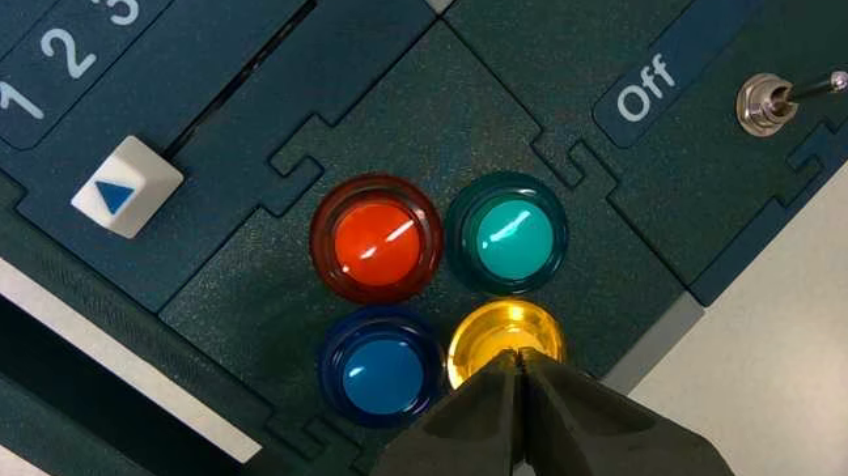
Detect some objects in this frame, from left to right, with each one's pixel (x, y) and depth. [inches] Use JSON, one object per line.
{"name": "blue push button", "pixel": [114, 195], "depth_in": 4.5}
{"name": "red push button", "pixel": [374, 238], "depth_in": 5.2}
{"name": "blue push button", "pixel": [384, 377], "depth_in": 5.5}
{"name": "yellow push button", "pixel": [495, 327], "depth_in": 5.8}
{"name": "green push button", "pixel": [514, 238], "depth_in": 5.5}

